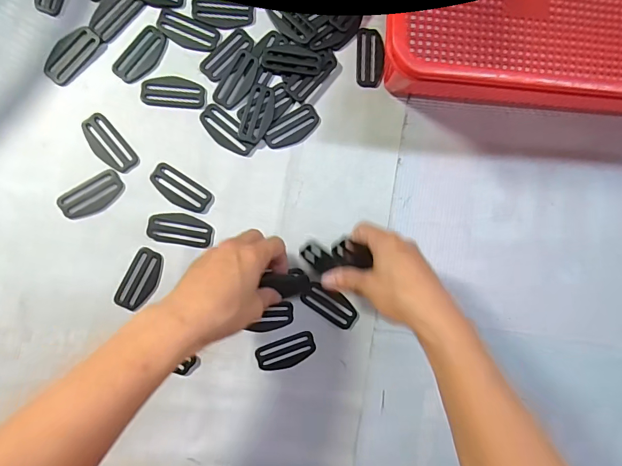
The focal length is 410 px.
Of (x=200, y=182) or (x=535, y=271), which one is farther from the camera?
(x=535, y=271)

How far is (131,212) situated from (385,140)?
10.45 inches

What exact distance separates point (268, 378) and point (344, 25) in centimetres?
36.7

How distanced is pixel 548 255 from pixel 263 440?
0.362m

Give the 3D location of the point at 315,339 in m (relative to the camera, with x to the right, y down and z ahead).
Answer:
(0.005, 0.108, 0.422)

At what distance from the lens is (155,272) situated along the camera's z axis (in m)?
0.402

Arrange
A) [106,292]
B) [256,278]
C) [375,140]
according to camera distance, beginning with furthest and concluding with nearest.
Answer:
[375,140] > [106,292] > [256,278]

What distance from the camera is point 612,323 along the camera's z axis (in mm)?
467

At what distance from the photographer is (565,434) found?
453 mm

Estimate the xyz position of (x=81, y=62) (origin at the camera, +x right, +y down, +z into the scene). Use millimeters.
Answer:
(-223, -165, 403)

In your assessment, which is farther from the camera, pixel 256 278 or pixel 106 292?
pixel 106 292

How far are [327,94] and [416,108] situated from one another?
0.096 meters

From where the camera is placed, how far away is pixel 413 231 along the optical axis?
1.441 ft

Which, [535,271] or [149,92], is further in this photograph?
[535,271]

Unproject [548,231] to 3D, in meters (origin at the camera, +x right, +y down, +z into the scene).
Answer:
(0.263, -0.001, 0.459)

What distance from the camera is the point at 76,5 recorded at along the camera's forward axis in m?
0.404

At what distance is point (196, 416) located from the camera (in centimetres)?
40.5

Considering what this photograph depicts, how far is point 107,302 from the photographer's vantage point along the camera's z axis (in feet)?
1.296

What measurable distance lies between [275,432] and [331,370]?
0.082 m

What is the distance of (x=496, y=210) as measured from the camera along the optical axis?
0.450 meters

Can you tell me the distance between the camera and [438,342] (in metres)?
0.291

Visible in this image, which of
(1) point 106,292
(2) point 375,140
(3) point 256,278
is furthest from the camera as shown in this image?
(2) point 375,140

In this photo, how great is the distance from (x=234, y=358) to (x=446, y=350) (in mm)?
213
